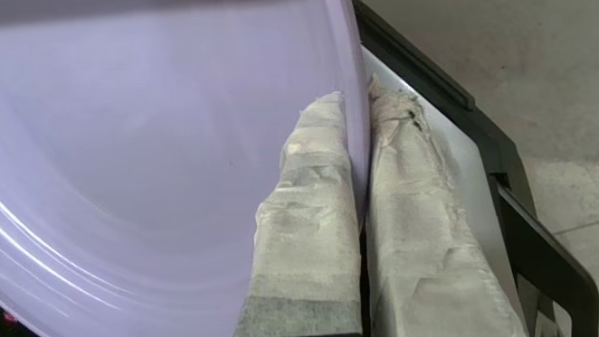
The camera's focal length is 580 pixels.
By how much does the camera's distance to point (537, 179) exceed its distance to point (416, 84)? No need to be exact.
=> 211 millimeters.
